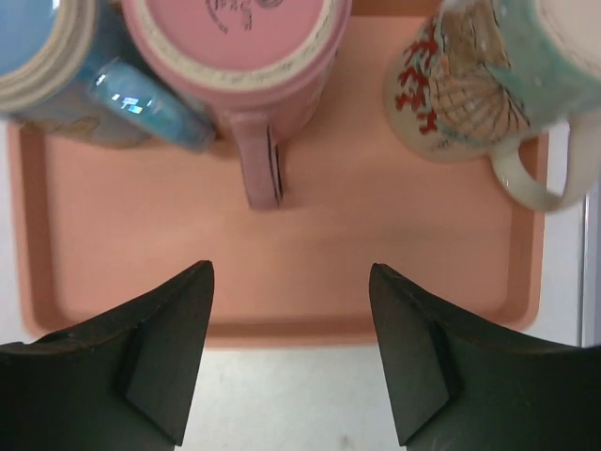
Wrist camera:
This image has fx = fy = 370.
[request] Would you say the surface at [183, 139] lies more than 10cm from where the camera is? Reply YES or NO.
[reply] YES
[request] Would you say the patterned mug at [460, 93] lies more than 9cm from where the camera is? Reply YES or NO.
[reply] YES
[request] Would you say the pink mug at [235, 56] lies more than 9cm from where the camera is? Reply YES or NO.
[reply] YES
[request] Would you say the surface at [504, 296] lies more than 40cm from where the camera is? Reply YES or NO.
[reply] NO
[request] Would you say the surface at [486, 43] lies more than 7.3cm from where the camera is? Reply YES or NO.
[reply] YES
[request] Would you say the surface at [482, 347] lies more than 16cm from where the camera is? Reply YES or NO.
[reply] NO
